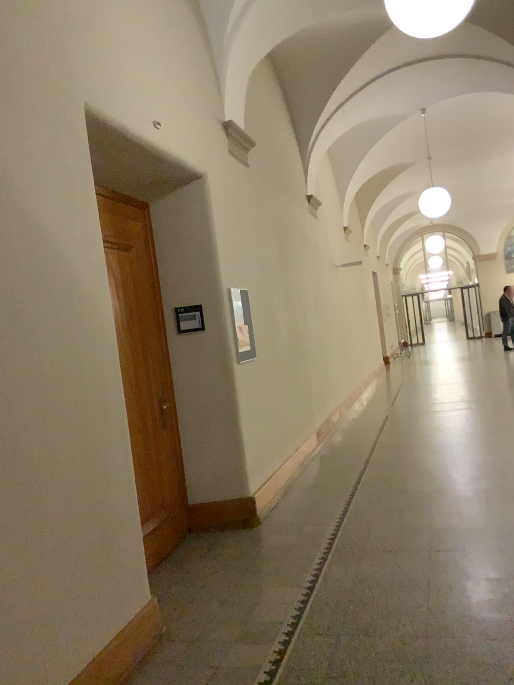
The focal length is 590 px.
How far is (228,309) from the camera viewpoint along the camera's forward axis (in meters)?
4.58

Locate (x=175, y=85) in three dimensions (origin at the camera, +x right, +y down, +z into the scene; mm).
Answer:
(-561, -1764, 4074)

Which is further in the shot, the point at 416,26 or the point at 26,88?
the point at 416,26

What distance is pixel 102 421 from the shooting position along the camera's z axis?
2.73 metres

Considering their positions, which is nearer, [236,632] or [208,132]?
[236,632]

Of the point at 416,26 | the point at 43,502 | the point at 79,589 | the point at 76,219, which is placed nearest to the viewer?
the point at 43,502

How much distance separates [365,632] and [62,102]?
2.82m

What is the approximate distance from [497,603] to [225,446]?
220 centimetres

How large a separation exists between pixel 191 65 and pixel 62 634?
385 cm

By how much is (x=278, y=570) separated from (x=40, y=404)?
2.00 meters

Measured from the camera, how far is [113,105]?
320cm

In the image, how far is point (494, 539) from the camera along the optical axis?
3.67m

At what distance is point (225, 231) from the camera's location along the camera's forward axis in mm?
4721

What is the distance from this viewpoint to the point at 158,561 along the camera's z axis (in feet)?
12.9

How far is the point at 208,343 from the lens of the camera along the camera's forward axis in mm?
4517

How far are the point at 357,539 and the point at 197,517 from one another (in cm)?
127

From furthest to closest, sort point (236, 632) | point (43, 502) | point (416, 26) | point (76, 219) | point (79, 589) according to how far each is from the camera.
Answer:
point (416, 26)
point (236, 632)
point (76, 219)
point (79, 589)
point (43, 502)

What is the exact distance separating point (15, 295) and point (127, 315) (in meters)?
1.85

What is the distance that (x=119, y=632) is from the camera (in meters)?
2.65

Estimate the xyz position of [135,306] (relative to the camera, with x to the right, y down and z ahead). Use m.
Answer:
(-0.85, -0.25, 4.19)

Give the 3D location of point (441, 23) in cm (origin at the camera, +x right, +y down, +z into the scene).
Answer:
(97, -167, 311)

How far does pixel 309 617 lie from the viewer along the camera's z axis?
299 cm
